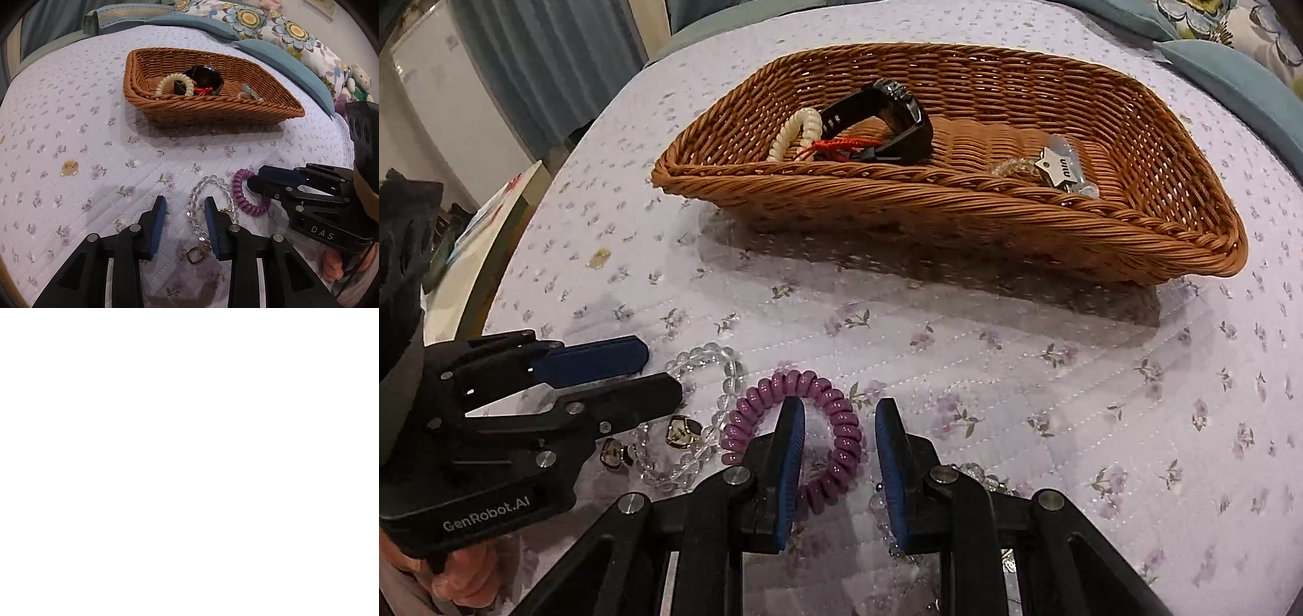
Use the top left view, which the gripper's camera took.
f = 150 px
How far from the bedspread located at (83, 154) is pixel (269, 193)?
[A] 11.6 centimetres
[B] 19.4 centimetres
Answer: B
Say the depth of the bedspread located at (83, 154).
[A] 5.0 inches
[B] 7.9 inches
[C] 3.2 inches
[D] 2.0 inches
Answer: A
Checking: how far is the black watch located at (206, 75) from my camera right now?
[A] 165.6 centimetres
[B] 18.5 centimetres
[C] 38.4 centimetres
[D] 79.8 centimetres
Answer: B
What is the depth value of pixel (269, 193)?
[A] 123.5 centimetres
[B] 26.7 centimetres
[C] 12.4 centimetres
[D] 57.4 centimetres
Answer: C
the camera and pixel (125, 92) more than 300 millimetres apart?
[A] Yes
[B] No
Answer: B
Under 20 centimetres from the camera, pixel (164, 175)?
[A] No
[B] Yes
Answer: B
